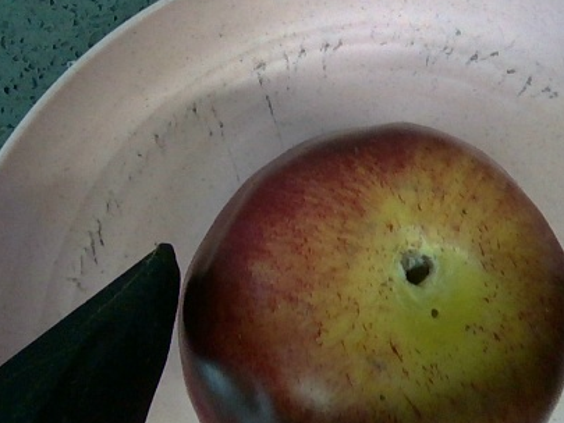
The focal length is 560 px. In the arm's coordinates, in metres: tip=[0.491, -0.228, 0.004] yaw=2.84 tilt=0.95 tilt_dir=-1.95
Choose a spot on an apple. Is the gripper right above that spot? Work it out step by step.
Apple: at (376, 297)
Where the gripper would land: (395, 268)
Offset right in the image ≈ -0.007 m
Offset up in the image ≈ -0.008 m
Image right, in the arm's axes = (cos(yaw), sin(yaw)) = (cos(2.84), sin(2.84)) = (-0.955, 0.297)
Image up, in the arm's axes = (-sin(yaw), cos(yaw)) = (-0.297, -0.955)
Move = offset right · image right + offset up · image up = -0.007 · (-0.955, 0.297) + (-0.008) · (-0.297, -0.955) = (0.009, 0.006) m
Goal = tip + move = (0.491, -0.228) + (0.009, 0.006) = (0.500, -0.222) m
Distance to move = √(0.009² + 0.006²) = 0.011 m
Lined up (within 0.02 m)? 0.011 < 0.02, so yes
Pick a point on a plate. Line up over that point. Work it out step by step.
Plate: at (320, 18)
Where the gripper would land: (395, 268)
Offset right in the image ≈ -0.013 m
Offset up in the image ≈ 0.085 m
Image right, in the arm's axes = (cos(yaw), sin(yaw)) = (cos(2.84), sin(2.84)) = (-0.955, 0.297)
Image up, in the arm's axes = (-sin(yaw), cos(yaw)) = (-0.297, -0.955)
Move = offset right · image right + offset up · image up = -0.013 · (-0.955, 0.297) + 0.085 · (-0.297, -0.955) = (-0.013, -0.085) m
Goal = tip + move = (0.491, -0.228) + (-0.013, -0.085) = (0.478, -0.313) m
Distance to move = √((-0.013)² + (-0.085)²) = 0.086 m
Lined up already (within 0.02 m)? 0.086 ≥ 0.02, so no
